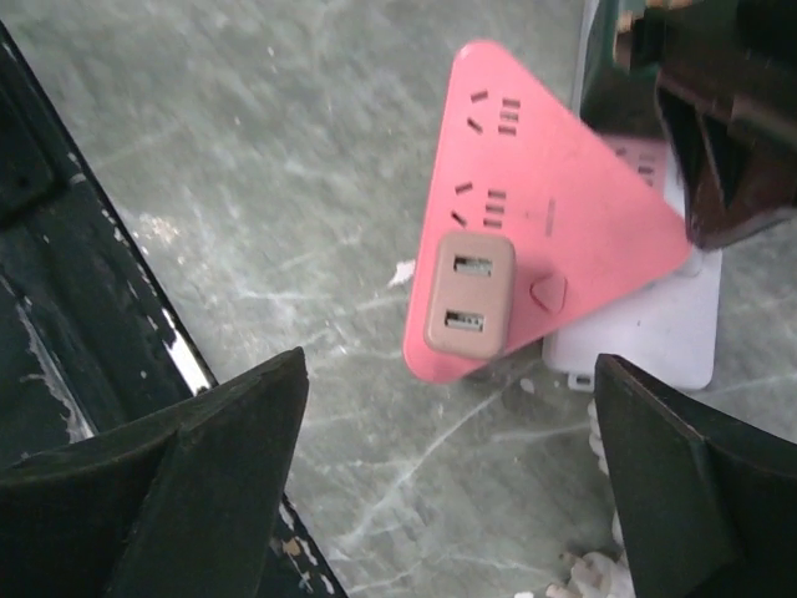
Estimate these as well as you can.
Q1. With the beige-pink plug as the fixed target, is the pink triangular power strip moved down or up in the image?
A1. down

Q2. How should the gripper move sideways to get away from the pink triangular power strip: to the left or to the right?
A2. left

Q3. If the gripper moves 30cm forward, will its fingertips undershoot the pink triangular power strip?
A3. no

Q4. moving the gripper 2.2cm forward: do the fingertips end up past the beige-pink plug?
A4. no

